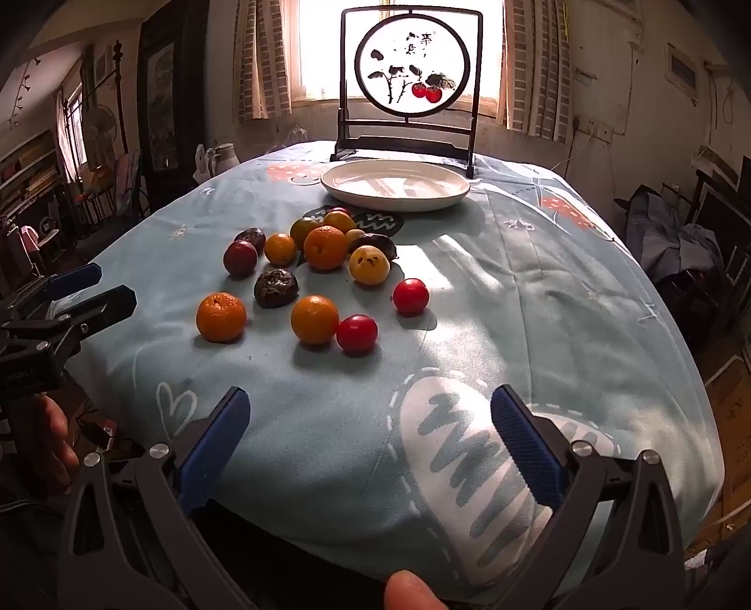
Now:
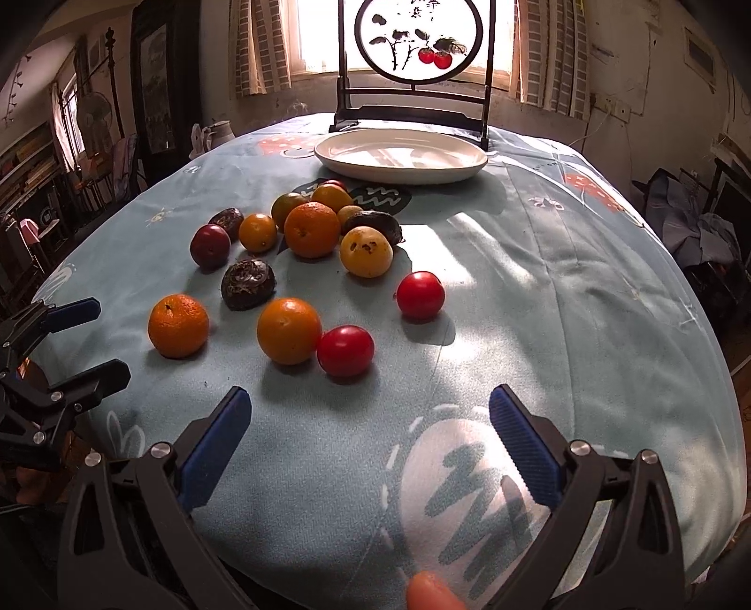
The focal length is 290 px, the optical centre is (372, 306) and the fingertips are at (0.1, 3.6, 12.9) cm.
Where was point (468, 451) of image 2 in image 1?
[446, 397]
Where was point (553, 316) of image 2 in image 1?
[515, 312]
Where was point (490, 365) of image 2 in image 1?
[462, 343]
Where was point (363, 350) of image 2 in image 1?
[370, 332]
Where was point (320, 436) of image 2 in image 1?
[341, 388]
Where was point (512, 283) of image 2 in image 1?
[483, 289]
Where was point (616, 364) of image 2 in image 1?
[568, 347]
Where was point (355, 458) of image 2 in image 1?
[366, 401]
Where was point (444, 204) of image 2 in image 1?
[431, 227]
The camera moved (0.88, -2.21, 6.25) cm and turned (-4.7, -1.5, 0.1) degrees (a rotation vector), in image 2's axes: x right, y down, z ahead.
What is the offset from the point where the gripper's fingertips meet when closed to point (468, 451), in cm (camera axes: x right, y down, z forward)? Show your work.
Same point in image 1: (446, 397)
Lens distortion: too large to triangulate
Estimated depth ≈ 11.3 cm
Right of the camera ≈ 4.3 cm
Down from the camera ≈ 6.5 cm
From the fingertips = (right, down, depth) − fingertips = (4.3, 6.5, 11.3) − (0.1, 3.6, 12.9) = (4.2, 2.9, -1.6) cm
Would the fingertips close on that exact spot? no
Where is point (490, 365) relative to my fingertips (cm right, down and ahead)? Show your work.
Same point in image 1: (462, 343)
Lens distortion: small
Without the rotation = (462, 343) rotated by (4.7, 1.5, -0.1) degrees = (470, 319)
Shift in y = 319 − 365 = -46 px
Pixels from centre = 319 − 306 = 13 px
Depth = (focal length × move down − pixels from centre × move ahead) / shift = (290 × (-2.21) − 13 × 6.25) / (-46) = (-640.9 − 81.25) / (-46) = -722.15 / (-46) = 15.7 cm
Right of the camera ≈ 6.9 cm
Down from the camera ≈ 3.4 cm
From the fingertips = (right, down, depth) − fingertips = (6.9, 3.4, 15.7) − (0.1, 3.6, 12.9) = (6.8, -0.2, 2.8) cm
Would the fingertips close on that exact spot? no
